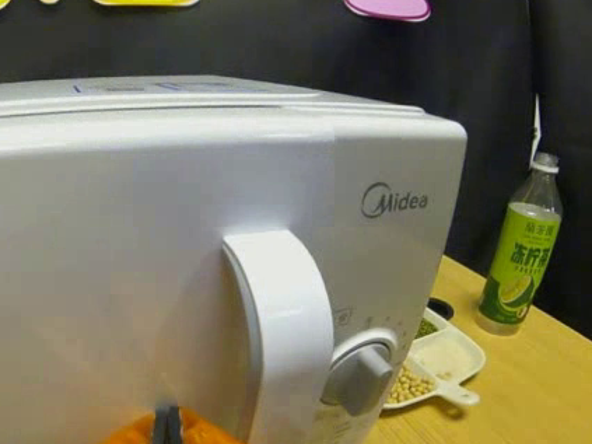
### Where along the depth axis is the white handle at column 279, row 342, counting from the camera? Roughly is fine.
about 107 millimetres

### Distance of point column 224, row 441 from the lens? Roughly is fine.
about 113 millimetres

### If you measured straight from point column 498, row 341 to the white handle at column 279, row 342 with a ruler, what would you get? Roughly is fine.
about 398 millimetres

### Camera distance of point column 498, row 341? Roughly is fine.
about 421 millimetres

### Which is nearer to the camera, would you say: point column 456, row 170 or point column 491, row 189?
point column 456, row 170

### Distance between point column 42, row 126 and point column 132, row 300 please
Roughly is fine.
about 54 millimetres

